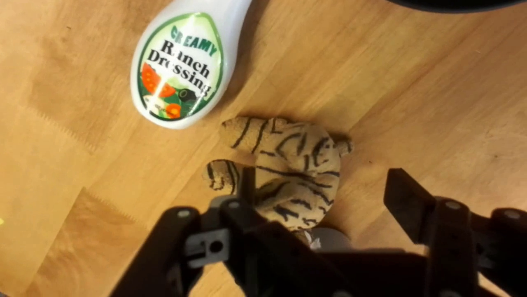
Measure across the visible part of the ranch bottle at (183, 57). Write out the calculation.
Physical size ≈ 6.1 cm
Endpoints: (137, 45), (233, 70)
Size in the image = √((233 − 137)² + (70 − 45)²) = 99 px
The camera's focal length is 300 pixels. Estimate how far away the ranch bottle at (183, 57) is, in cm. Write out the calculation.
Distance = focal length × physical size ÷ size in the image = 300 × 6.1 ÷ 99 = 18.5 cm
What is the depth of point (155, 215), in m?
0.30
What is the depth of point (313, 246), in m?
0.20
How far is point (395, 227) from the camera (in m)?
0.27
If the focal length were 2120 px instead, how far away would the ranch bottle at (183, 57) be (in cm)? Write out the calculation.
Distance = focal length × physical size ÷ size in the image = 2120 × 6.1 ÷ 99 = 130.6 cm
